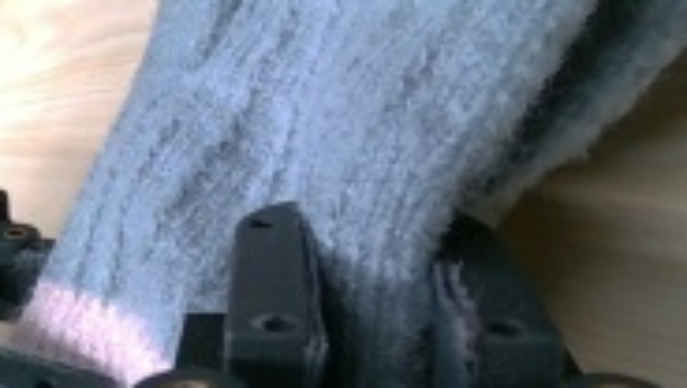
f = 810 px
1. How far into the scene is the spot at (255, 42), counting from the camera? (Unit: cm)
13.3 cm.
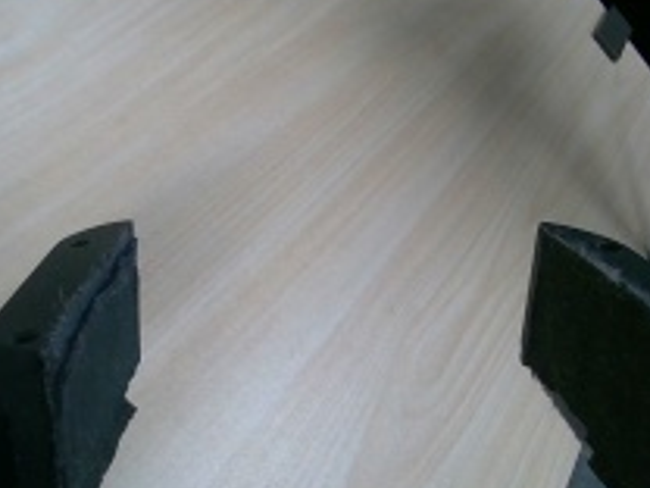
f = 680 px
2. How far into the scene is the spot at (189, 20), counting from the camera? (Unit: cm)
21.8 cm.
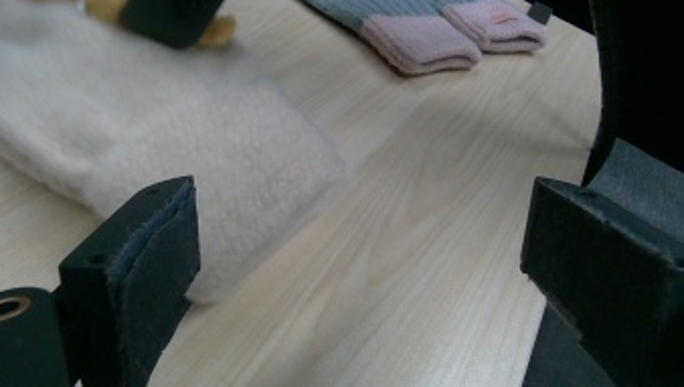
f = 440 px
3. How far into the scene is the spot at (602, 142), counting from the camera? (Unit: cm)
29.1 cm.
